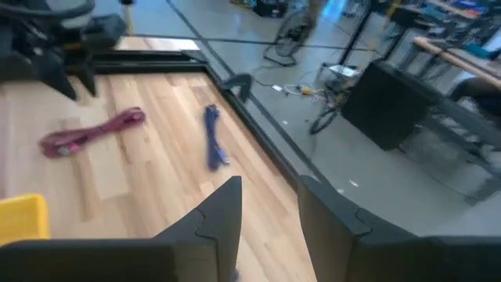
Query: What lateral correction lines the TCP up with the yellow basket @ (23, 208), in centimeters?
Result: 23.3 centimeters left, approximately.
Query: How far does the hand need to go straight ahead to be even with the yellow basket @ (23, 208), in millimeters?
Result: Roughly 114 millimeters.
